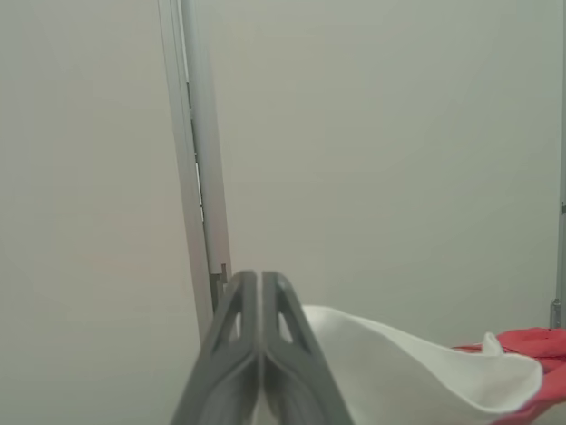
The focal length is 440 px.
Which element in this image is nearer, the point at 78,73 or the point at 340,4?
the point at 78,73

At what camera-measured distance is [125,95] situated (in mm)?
642

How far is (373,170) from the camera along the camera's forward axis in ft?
2.877

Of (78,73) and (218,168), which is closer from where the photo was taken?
(78,73)

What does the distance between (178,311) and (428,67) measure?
2.247 feet

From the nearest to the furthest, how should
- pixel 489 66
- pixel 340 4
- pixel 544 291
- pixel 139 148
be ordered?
1. pixel 139 148
2. pixel 340 4
3. pixel 489 66
4. pixel 544 291

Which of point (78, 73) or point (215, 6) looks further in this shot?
point (215, 6)

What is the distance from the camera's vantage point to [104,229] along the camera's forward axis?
632mm

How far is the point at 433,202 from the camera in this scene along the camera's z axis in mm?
964

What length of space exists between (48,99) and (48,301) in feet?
0.894

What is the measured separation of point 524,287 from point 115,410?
3.343ft

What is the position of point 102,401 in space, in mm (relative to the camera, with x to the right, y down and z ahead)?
(-271, 283, 632)

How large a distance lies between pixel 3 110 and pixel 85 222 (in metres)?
0.175

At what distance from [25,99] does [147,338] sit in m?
0.375

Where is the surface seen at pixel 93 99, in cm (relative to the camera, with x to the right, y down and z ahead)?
(-26.3, -15.6, 62.0)

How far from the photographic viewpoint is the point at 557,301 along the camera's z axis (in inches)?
48.49

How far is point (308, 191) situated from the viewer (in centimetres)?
80.5

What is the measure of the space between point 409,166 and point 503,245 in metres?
0.369

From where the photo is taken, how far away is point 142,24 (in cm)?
64.9

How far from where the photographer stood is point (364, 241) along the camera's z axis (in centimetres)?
87.7

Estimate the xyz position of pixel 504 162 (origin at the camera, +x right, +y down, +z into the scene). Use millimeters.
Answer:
(518, -117, 1079)

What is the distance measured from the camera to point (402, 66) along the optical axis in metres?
0.899

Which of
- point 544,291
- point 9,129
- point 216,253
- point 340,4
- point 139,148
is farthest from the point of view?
point 544,291
